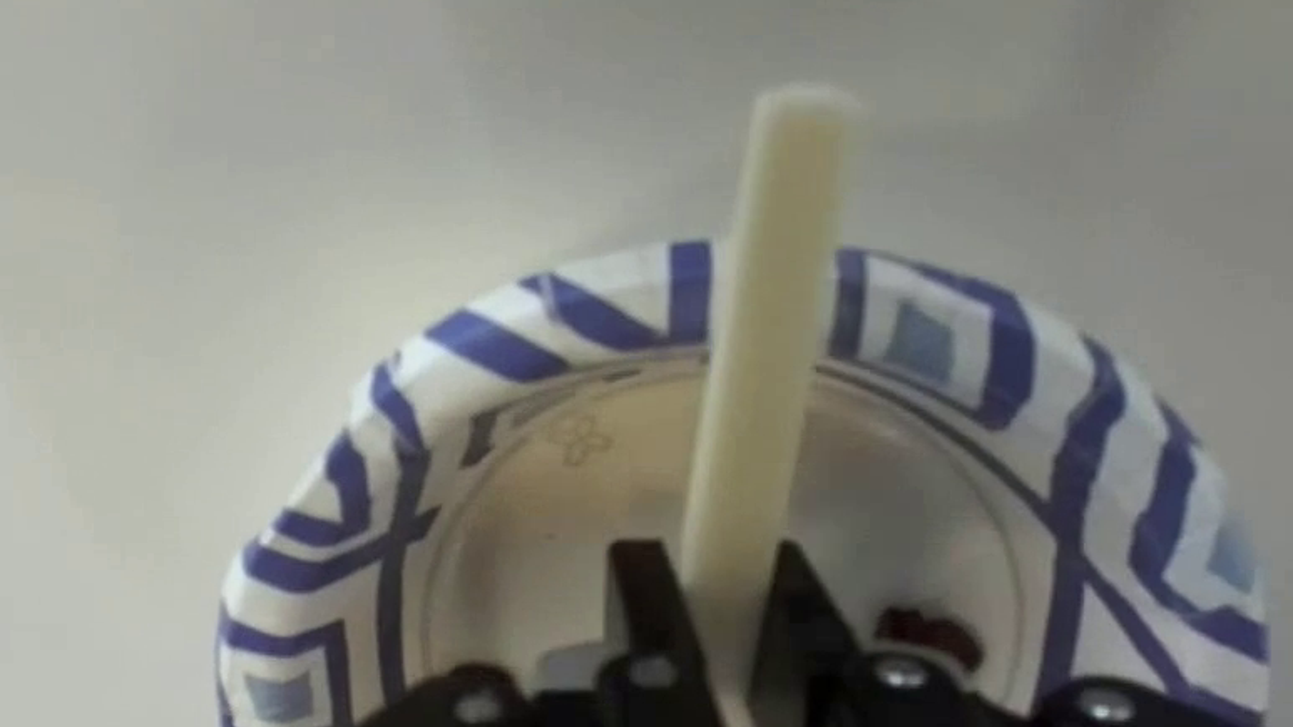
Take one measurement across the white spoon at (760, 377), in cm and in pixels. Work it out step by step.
Physical size: about 6.9 cm
Edges: (724, 651), (800, 86)
Size in the image = sqrt((800 - 724)^2 + (651 - 86)^2) = 570 px
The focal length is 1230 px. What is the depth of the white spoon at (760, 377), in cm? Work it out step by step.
Depth = focal length * physical size / size in the image = 1230 * 6.9 / 570 = 14.9 cm
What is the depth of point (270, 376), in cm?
20.1
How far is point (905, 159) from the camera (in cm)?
17.7
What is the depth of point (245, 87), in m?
0.181
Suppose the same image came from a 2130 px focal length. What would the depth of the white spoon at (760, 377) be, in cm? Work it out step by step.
Depth = focal length * physical size / size in the image = 2130 * 6.9 / 570 = 25.8 cm
